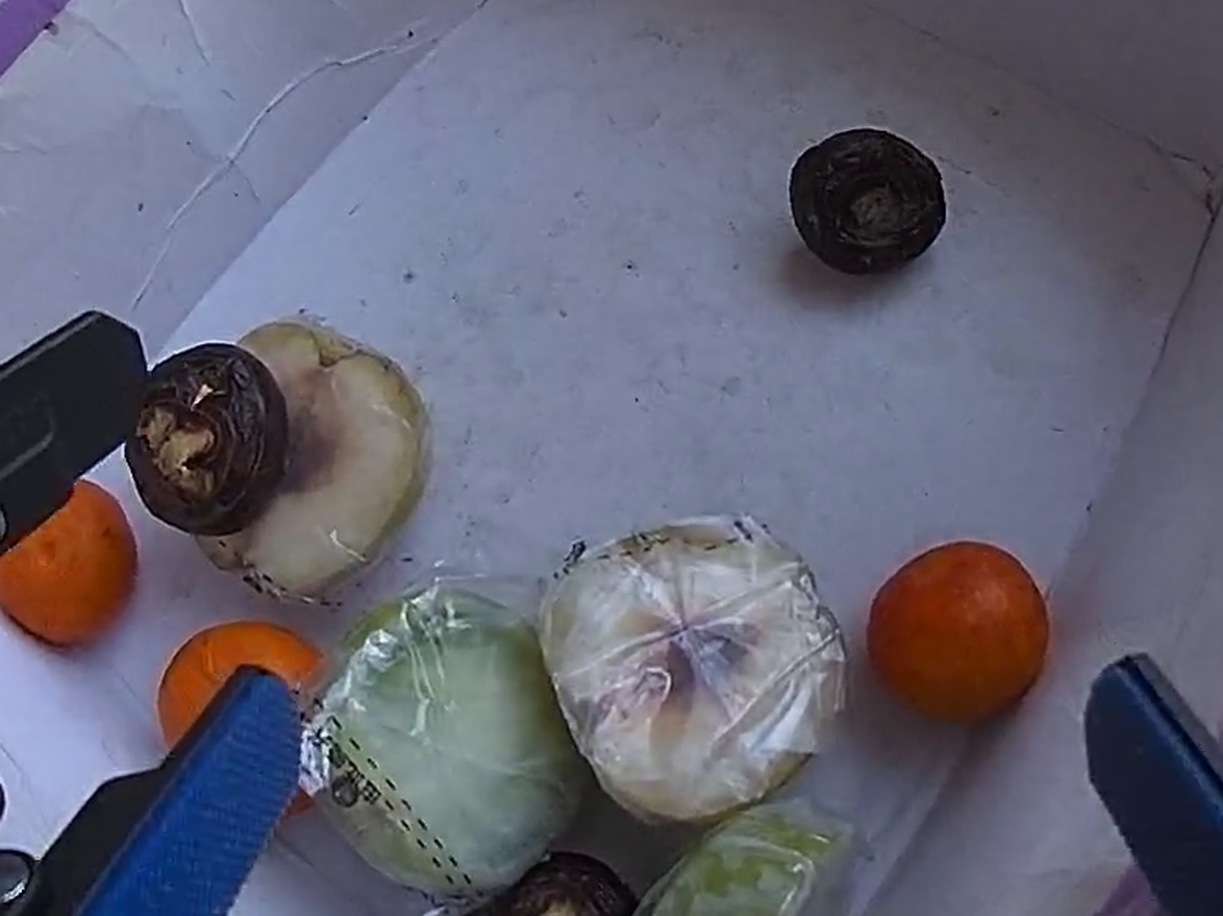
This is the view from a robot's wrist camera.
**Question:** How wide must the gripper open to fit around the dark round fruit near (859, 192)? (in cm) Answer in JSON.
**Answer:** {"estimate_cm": 4.0}

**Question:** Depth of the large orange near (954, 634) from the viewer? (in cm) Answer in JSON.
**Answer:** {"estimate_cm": 18.4}

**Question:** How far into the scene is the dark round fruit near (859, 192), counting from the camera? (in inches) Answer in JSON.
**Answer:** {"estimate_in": 9.2}

